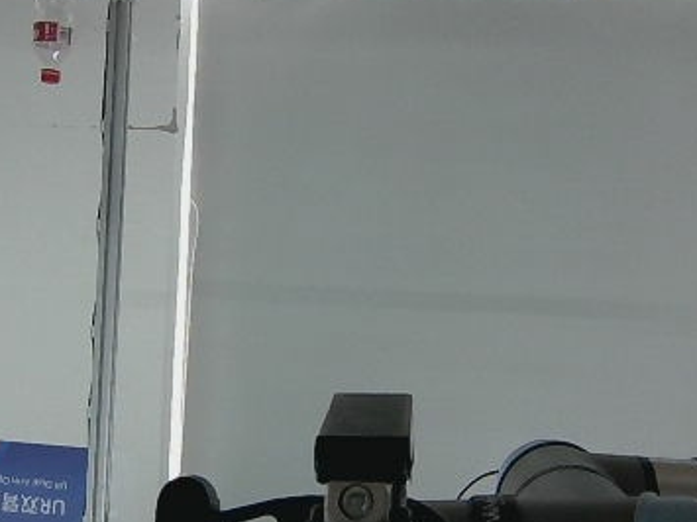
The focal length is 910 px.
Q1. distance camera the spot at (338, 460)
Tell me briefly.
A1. 0.9 feet, roughly.

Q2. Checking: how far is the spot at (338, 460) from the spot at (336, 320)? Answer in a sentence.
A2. My estimate is 7.7 feet.

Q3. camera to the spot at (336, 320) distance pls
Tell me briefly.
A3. Looks like 8.6 feet.

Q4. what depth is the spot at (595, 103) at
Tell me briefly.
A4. 8.4 feet from the camera.

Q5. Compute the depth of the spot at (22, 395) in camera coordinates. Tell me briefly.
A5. 8.2 feet.

